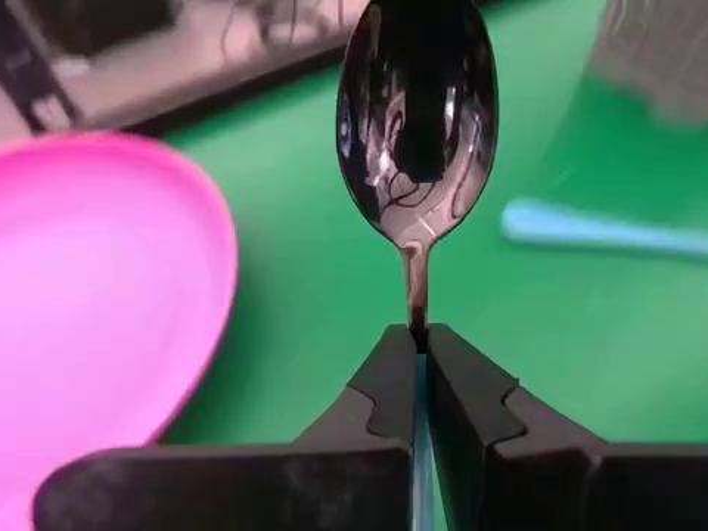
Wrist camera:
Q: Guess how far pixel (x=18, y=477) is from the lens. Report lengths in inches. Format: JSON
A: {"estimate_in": 6.5}
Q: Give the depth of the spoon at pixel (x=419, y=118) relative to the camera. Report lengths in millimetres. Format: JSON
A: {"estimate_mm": 98}
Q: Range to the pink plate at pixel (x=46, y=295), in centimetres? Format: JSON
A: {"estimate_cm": 21.6}
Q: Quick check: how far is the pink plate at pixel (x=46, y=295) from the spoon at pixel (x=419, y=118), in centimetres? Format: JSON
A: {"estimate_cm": 19.6}
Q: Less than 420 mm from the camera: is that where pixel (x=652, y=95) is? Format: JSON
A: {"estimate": true}
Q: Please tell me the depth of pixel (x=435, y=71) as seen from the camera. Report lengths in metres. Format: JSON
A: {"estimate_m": 0.097}
